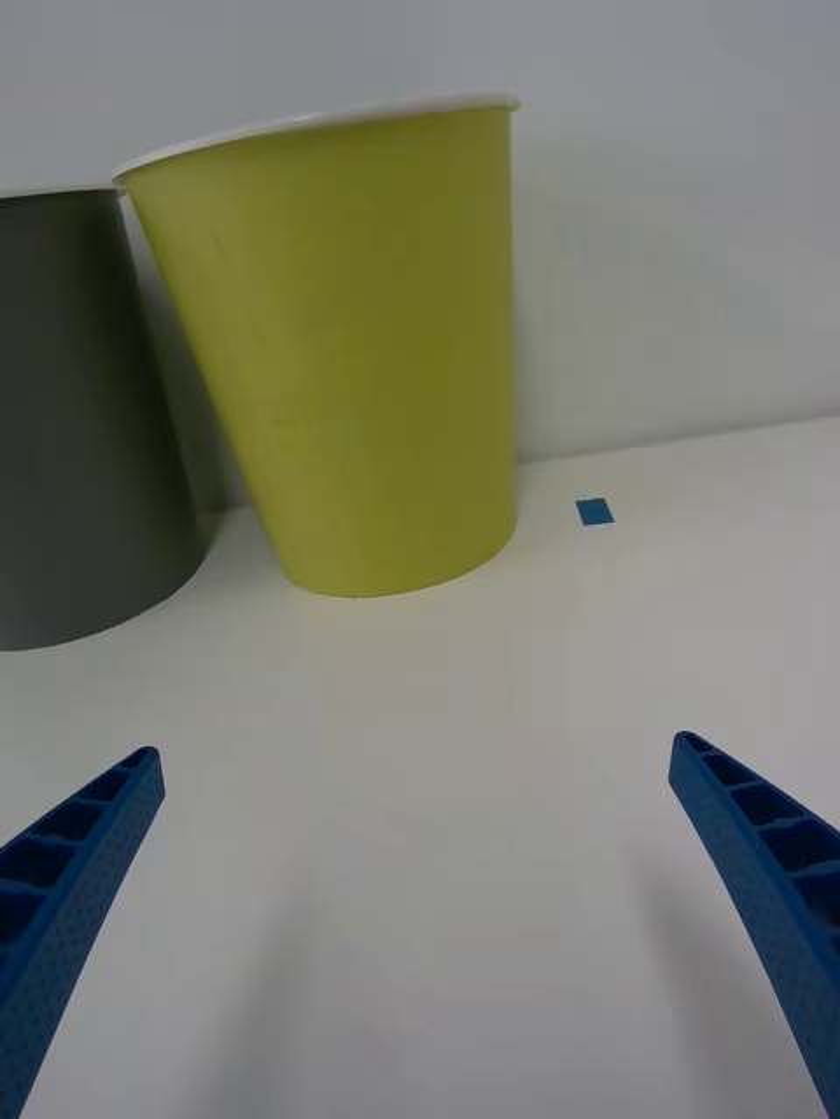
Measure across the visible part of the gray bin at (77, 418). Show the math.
Physical size ≈ 24.3 cm
Edge pixels: (101, 189), (101, 628)
Apparent size = 628 - 189 = 439 px
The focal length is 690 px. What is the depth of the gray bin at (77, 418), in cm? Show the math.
Distance from the camera = focal length × physical size / apparent size = 690 × 24.3 / 439 = 38.2 cm
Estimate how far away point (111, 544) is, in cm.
39.9
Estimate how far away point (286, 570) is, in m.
0.429
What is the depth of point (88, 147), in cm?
43.8
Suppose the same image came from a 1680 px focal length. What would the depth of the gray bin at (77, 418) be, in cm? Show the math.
Distance from the camera = focal length × physical size / apparent size = 1680 × 24.3 / 439 = 93.0 cm
